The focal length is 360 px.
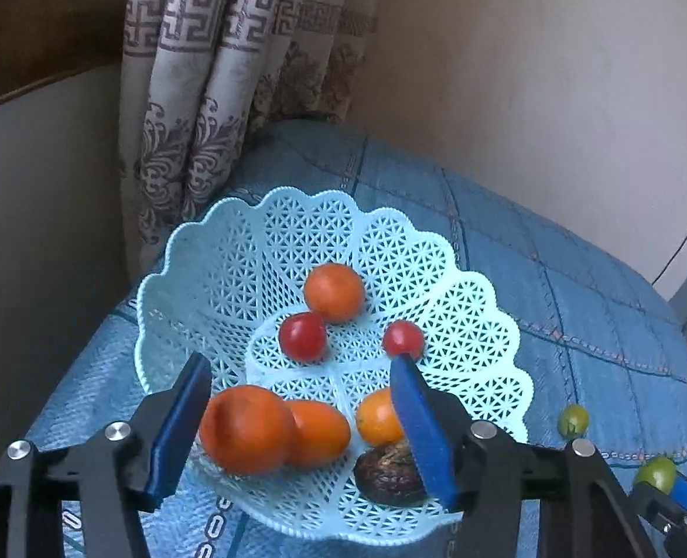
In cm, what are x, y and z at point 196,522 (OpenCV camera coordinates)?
(-6.4, 11.5, 13.0)

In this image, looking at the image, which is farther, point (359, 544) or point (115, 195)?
point (115, 195)

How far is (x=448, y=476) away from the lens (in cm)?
7.1

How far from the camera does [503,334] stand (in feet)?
0.716

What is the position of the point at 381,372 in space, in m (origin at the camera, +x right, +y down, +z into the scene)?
(0.025, 0.059, 0.225)

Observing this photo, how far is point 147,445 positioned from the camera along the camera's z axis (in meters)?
0.066

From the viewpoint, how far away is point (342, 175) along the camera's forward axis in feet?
1.264

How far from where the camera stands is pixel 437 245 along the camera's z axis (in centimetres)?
25.6

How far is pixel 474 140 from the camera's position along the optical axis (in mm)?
1067

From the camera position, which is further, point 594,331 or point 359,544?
point 594,331

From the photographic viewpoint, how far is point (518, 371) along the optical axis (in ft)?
0.642

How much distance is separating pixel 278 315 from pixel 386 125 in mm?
1016

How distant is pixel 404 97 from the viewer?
1.021 meters

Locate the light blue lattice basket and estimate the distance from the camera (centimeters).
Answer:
(208, 260), 19.9 centimeters

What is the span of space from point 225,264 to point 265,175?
13.7 centimetres

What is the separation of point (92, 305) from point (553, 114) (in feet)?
4.171

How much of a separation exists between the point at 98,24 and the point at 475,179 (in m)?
1.170

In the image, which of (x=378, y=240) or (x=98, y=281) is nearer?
(x=378, y=240)
